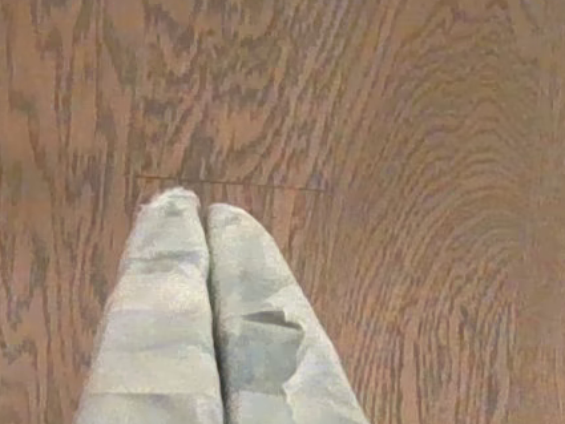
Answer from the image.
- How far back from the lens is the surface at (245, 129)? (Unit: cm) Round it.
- From the lens, the surface at (245, 129) is about 58 centimeters away.
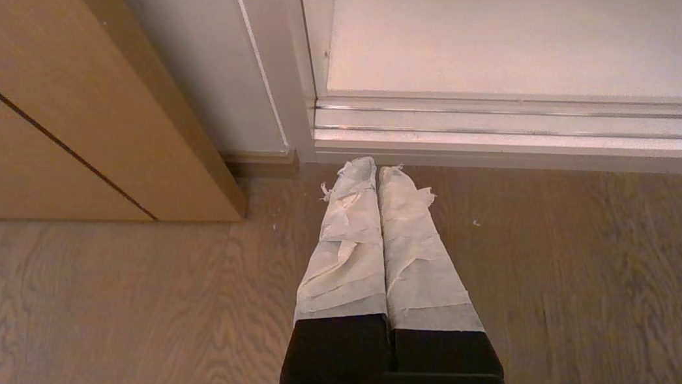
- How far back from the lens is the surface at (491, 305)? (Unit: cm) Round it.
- From the lens, the surface at (491, 305) is about 69 centimeters away.
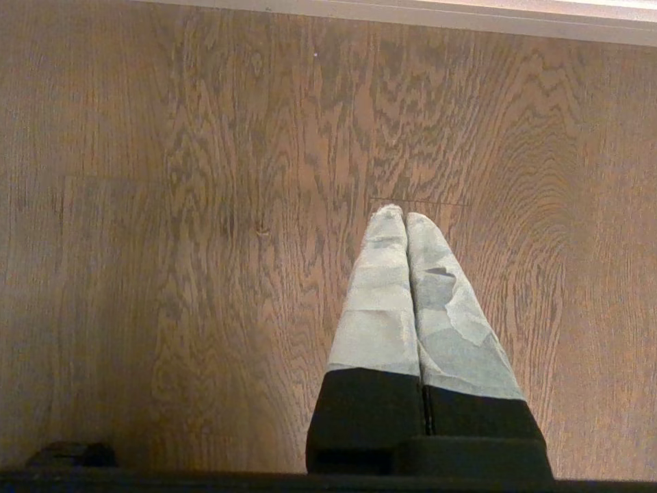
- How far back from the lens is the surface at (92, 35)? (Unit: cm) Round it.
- From the lens, the surface at (92, 35) is about 58 centimeters away.
